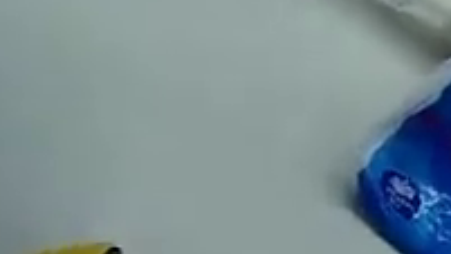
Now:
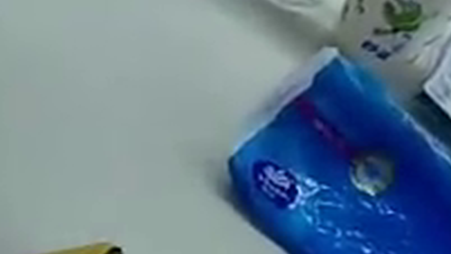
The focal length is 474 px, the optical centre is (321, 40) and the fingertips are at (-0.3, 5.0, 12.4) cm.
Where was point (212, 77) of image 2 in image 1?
[331, 83]
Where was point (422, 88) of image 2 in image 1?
out of view
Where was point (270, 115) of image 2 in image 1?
[396, 126]
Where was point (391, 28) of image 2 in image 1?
out of view
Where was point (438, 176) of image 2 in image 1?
out of view
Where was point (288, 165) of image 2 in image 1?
[412, 175]
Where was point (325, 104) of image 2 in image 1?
[450, 116]
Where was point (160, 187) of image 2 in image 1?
[289, 199]
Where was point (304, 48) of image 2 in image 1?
[417, 50]
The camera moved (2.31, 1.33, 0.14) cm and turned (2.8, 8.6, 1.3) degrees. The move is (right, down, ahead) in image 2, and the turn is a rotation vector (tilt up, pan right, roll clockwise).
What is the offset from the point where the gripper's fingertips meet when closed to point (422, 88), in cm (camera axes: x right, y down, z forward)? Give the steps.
In image 1: out of view, so can't triangulate
Depth by eye ≈ 27.7 cm
Right of the camera ≈ 6.1 cm
Down from the camera ≈ 2.9 cm
From the fingertips = (right, down, depth) − fingertips = (6.1, 2.9, 27.7) − (-0.3, 5.0, 12.4) = (6.4, -2.1, 15.3) cm
Would the fingertips close on that exact spot? no
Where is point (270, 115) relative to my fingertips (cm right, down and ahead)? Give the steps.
In image 1: (396, 126)
Lens distortion: small
Without the rotation = (396, 126) rotated by (-2.8, -8.6, -1.3) degrees = (327, 148)
Shift in x = 327 − 270 = 57 px
Pixels from centre = 327 − 321 = 6 px
Depth = (focal length × move right − pixels from centre × move ahead) / shift = (474 × 2.31 − 6 × 0.14) / 57 = (1094.94 − 0.84) / 57 = 1094.1 / 57 = 19.2 cm
Right of the camera = (x − centre x) × depth / focal length = (270 − 321) × 19.2 / 474 = -2.1 cm
Down from the camera = (y − centre y) × depth / focal length = (115 − 40) × 19.2 / 474 = 3.0 cm
From the fingertips = (right, down, depth) − fingertips = (-2.1, 3.0, 19.2) − (-0.3, 5.0, 12.4) = (-1.8, -2.0, 6.8) cm
Would the fingertips close on that exact spot? no
